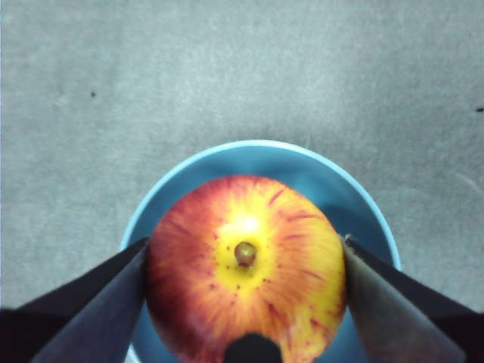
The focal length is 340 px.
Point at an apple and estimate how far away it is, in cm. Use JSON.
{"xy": [246, 259], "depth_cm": 10.2}
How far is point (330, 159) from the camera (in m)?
0.213
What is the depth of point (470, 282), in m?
0.190
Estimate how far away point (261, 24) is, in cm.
23.8
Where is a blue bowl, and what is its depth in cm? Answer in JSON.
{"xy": [352, 211], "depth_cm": 16.5}
